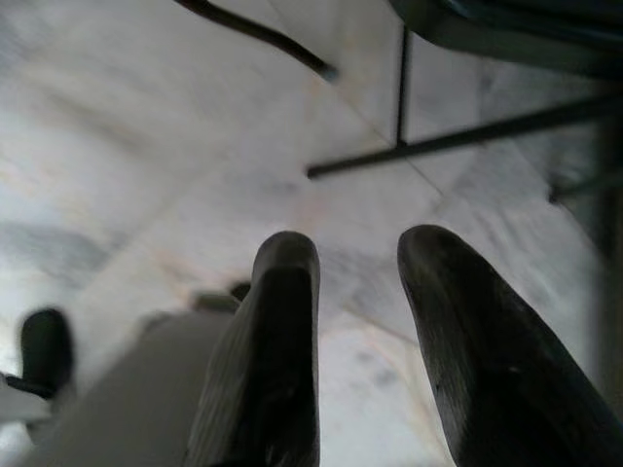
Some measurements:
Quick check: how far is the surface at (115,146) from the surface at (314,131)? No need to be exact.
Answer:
31 centimeters
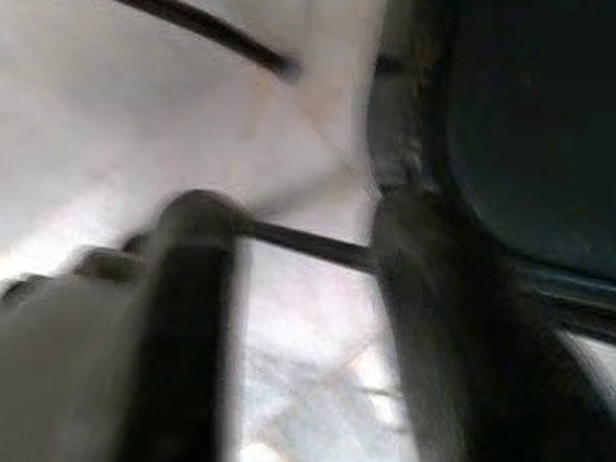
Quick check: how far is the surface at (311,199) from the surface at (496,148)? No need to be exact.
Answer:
39 centimeters
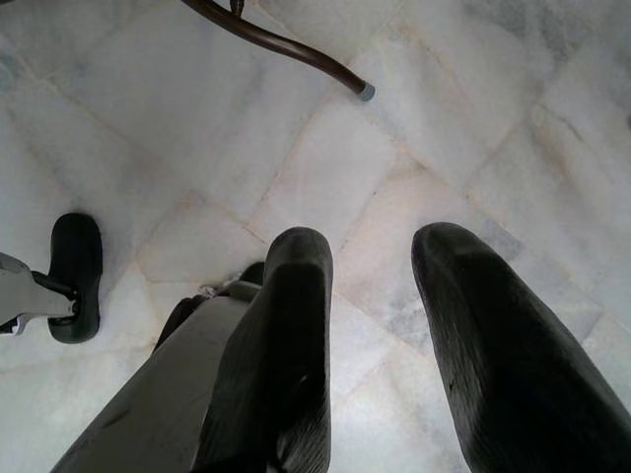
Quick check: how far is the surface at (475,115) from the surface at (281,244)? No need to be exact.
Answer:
64 centimeters
